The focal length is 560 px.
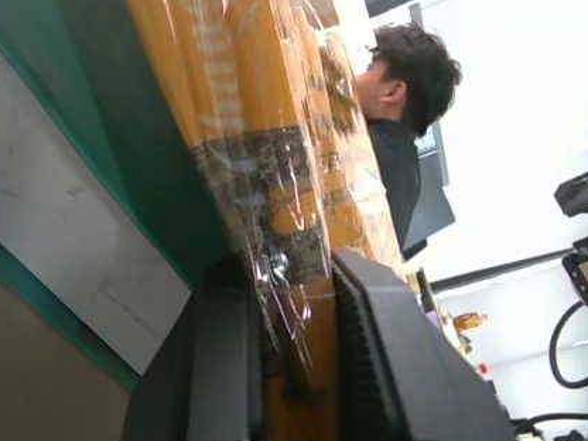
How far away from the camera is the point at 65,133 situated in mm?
83

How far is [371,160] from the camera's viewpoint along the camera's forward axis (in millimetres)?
147

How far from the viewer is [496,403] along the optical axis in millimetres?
66

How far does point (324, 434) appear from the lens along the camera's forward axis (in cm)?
8.1

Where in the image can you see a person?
[403, 126]

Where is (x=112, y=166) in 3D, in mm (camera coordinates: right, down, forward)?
(-29, -9, 86)

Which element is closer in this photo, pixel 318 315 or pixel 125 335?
pixel 318 315

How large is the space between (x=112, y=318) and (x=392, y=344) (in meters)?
0.062

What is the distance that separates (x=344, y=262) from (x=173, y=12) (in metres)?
0.043

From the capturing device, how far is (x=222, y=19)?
76 millimetres

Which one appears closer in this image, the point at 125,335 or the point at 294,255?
the point at 294,255

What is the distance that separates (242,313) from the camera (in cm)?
7.2

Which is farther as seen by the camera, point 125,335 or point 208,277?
point 125,335

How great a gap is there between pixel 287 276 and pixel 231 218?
0.45 inches

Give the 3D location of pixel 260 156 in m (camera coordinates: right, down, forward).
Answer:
(-0.005, -0.009, 0.077)

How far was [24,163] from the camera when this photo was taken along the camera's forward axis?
0.276ft

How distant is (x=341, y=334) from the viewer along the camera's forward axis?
8.0 centimetres
